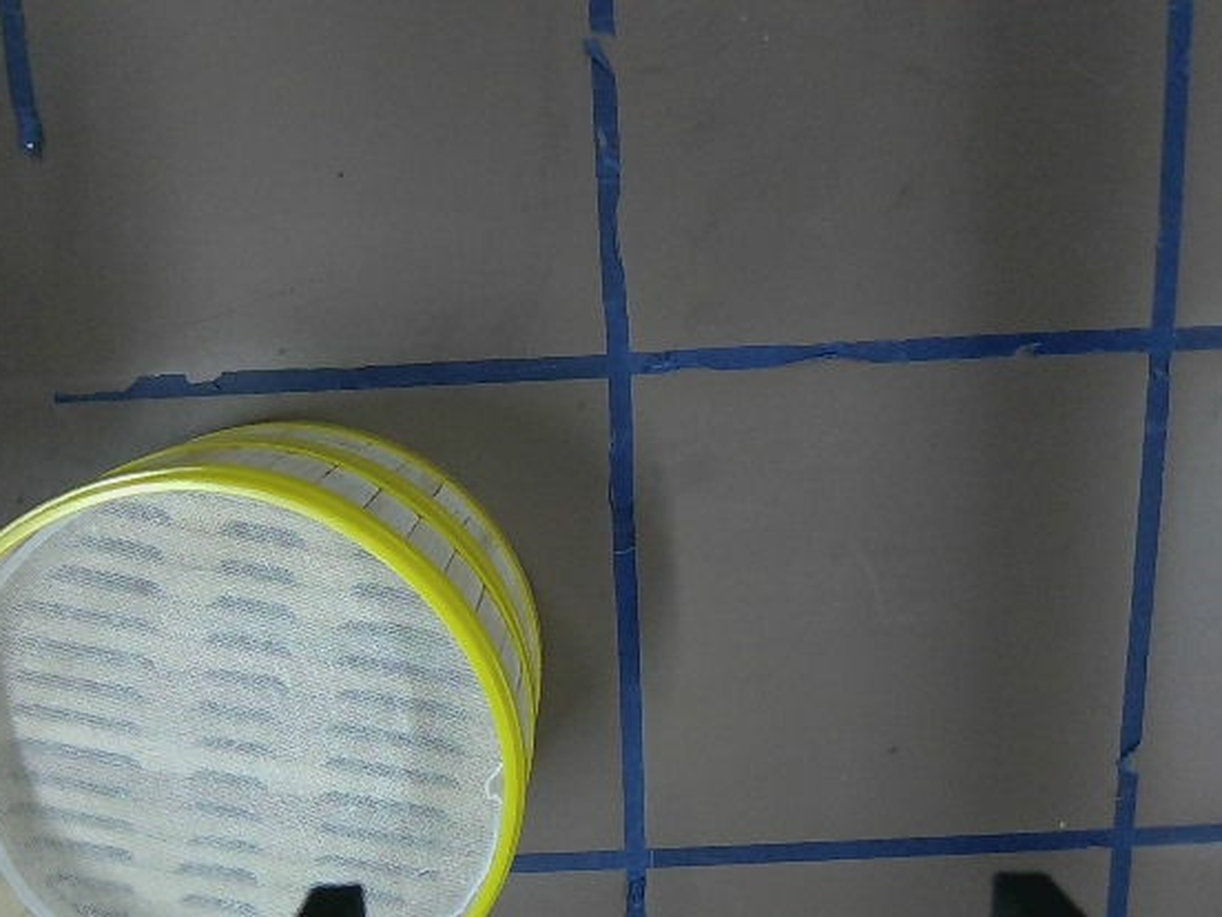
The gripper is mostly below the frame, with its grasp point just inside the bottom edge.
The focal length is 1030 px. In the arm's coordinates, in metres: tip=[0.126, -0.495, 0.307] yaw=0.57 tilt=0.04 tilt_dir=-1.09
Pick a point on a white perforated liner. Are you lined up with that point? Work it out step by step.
White perforated liner: pixel (215, 714)
Where the gripper would land: (625, 553)
Error right in the image ≈ -0.160 m
Error up in the image ≈ -0.044 m
Image right, in the arm's axes = (cos(yaw), sin(yaw)) = (cos(0.57), sin(0.57)) = (0.842, 0.540)
Image up, in the arm's axes = (-sin(yaw), cos(yaw)) = (-0.540, 0.842)
Move = error right × image right + error up × image up = -0.160 × (0.842, 0.540) + (-0.044) × (-0.540, 0.842) = (-0.111, -0.123) m
Target = tip + move = (0.126, -0.495) + (-0.111, -0.123) = (0.015, -0.618) m
Distance to move = √((-0.111)² + (-0.123)²) = 0.166 m
Lined up (within 0.02 m)? 0.166 ≥ 0.02, so no
